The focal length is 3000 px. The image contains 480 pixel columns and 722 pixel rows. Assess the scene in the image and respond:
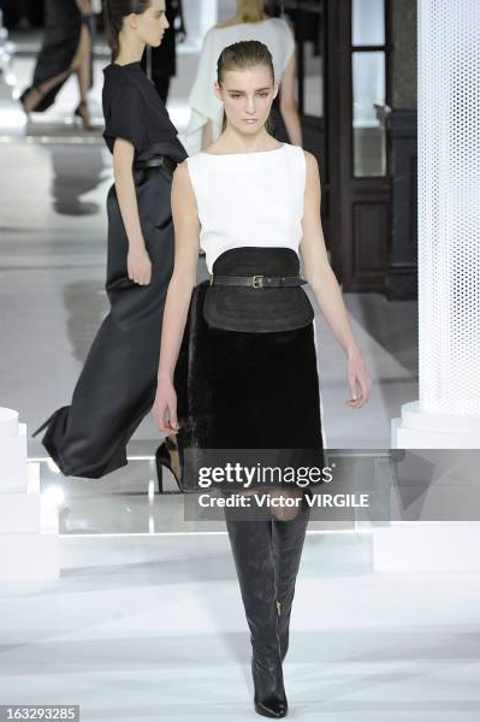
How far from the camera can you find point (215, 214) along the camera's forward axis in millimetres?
6213

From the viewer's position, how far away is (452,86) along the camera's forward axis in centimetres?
815

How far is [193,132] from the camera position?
12.0m

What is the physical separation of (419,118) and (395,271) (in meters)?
6.78

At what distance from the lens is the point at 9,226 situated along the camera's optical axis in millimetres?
19549

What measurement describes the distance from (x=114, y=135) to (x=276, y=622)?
253cm

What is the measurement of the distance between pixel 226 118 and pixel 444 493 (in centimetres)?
227

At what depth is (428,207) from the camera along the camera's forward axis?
8.24 metres

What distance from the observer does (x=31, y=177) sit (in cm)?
2288

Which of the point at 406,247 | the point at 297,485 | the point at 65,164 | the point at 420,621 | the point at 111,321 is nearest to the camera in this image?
the point at 297,485

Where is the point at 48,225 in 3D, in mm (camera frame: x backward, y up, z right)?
(-19676, 886, -1252)

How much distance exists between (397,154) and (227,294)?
867 cm

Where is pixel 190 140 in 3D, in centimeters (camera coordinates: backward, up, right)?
(-1215, 89, -20)

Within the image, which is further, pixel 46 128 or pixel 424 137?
pixel 46 128

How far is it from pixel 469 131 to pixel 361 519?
120 cm

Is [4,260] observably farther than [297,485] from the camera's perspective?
Yes

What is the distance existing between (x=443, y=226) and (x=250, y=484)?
2081 millimetres

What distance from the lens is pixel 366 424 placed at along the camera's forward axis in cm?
1076

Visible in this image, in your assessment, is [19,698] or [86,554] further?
[86,554]

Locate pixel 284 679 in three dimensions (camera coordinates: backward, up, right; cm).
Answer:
(-680, -72, 10)

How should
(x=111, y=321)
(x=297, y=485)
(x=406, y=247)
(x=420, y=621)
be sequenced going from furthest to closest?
(x=406, y=247)
(x=111, y=321)
(x=420, y=621)
(x=297, y=485)

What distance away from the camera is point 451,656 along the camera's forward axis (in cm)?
703

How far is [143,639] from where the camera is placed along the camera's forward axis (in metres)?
7.27
